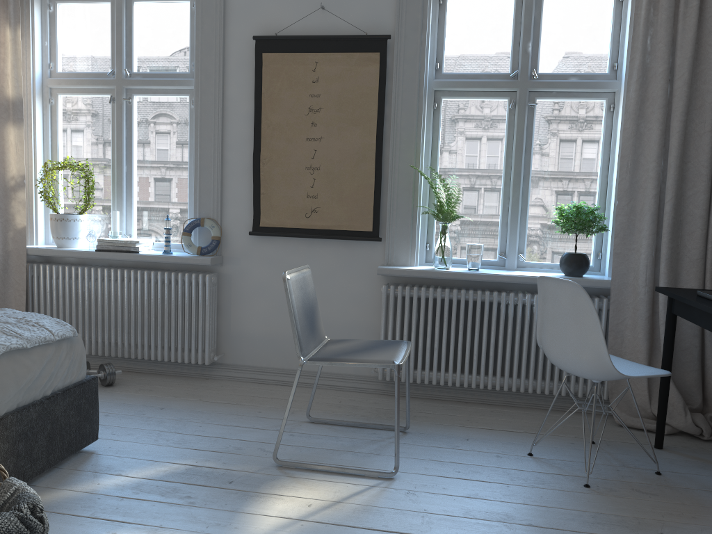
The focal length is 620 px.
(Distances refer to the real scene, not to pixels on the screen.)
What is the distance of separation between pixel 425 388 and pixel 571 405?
2.65 feet

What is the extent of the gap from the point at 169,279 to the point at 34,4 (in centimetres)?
189

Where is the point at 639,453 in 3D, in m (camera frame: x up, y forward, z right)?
(-0.81, 2.84, 1.30)

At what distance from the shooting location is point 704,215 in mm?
2988

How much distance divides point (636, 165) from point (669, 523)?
1.71 meters

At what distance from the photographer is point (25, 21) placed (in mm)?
3769

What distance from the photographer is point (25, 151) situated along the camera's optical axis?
3.86 metres

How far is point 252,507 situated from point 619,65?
287 cm

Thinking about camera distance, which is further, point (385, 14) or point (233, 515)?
point (385, 14)

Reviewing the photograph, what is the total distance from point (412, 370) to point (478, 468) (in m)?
0.93

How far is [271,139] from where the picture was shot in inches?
140

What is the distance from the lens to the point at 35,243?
3.93 m

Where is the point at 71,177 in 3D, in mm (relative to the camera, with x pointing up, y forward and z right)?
(650, 3982, -1839)

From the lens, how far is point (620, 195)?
3103 millimetres

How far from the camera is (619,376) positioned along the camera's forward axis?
7.94ft

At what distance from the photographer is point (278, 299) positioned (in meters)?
3.69

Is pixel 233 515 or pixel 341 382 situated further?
pixel 341 382

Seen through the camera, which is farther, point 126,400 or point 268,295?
point 268,295

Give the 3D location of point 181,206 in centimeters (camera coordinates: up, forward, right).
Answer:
(45, 387, -109)

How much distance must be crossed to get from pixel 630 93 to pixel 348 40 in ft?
4.93

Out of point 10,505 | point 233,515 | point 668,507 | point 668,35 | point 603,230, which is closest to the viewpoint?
point 10,505

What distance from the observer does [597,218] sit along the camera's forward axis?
135 inches

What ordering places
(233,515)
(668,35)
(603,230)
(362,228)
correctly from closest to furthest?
(233,515)
(668,35)
(603,230)
(362,228)
